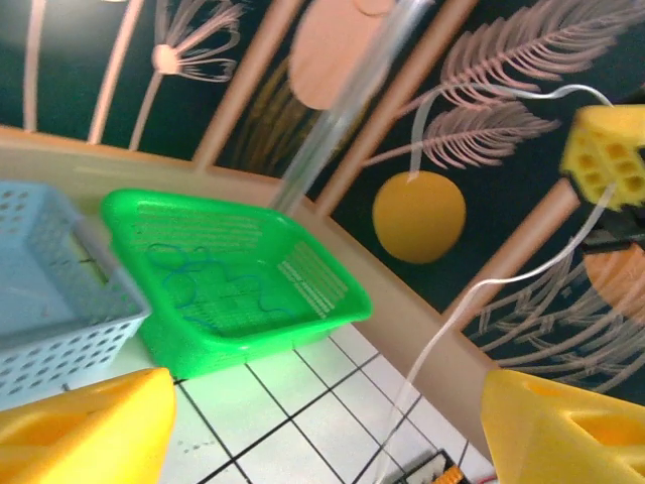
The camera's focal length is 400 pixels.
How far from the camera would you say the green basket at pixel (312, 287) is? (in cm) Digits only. 70
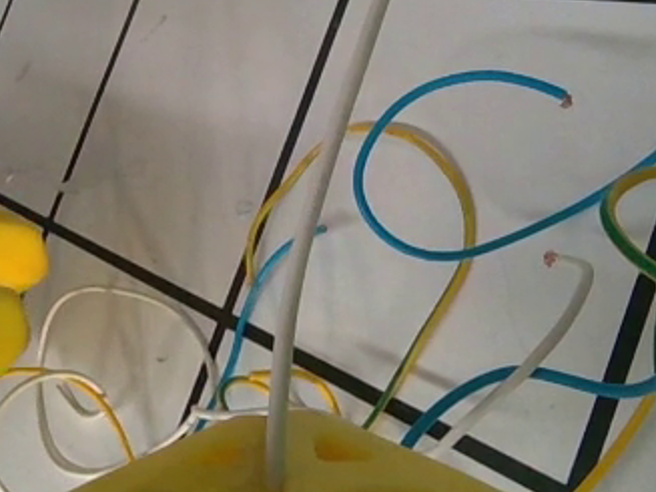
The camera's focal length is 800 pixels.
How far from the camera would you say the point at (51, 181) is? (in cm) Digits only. 29
